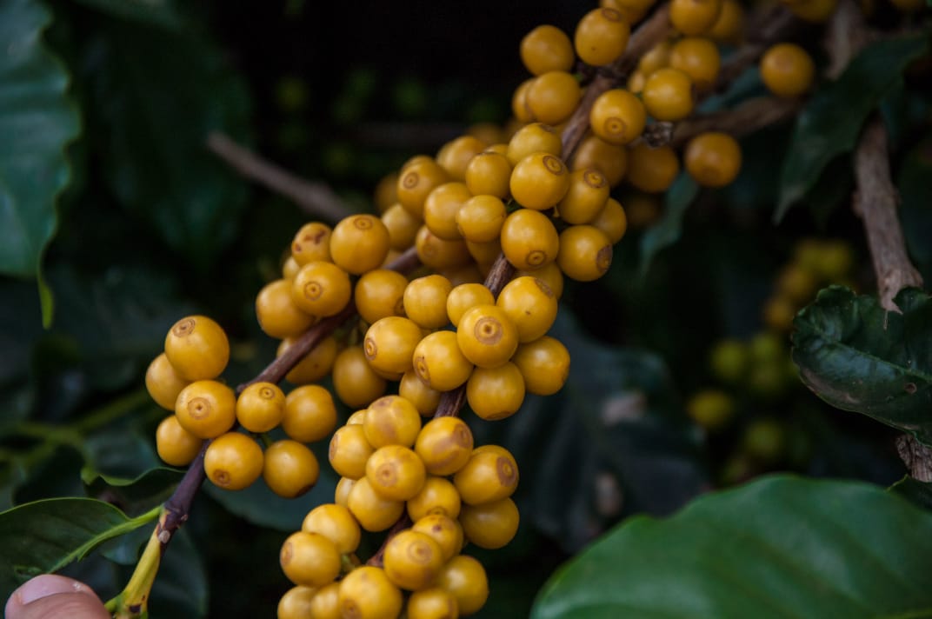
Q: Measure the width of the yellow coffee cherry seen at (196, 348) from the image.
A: 0.013 meters
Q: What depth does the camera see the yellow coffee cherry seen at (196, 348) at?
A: 0.244 meters
